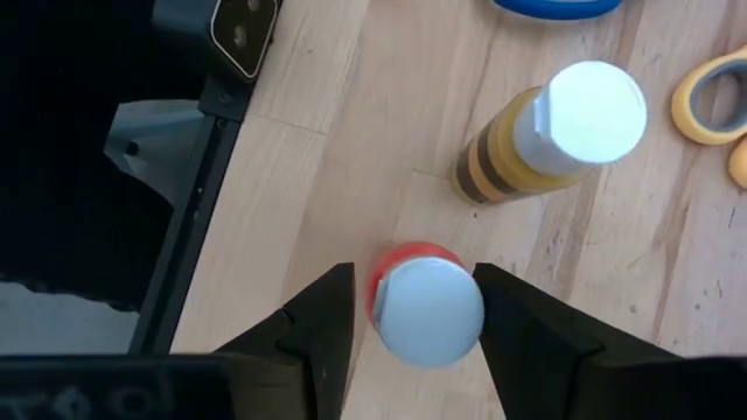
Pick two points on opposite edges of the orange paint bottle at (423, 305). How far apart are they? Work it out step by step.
Real size ≈ 2.5 cm
Endpoints: (379, 335), (470, 275)
Size in pixels = √((470 - 379)² + (335 - 275)²) = 109 px
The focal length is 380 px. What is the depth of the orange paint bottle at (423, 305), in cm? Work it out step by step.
Depth = focal length × real size / size in pixels = 380 × 2.5 / 109 = 8.7 cm
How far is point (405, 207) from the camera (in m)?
0.18
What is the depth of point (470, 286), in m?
0.09
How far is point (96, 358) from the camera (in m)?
0.04
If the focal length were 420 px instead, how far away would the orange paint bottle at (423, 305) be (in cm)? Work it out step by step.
Depth = focal length × real size / size in pixels = 420 × 2.5 / 109 = 9.6 cm
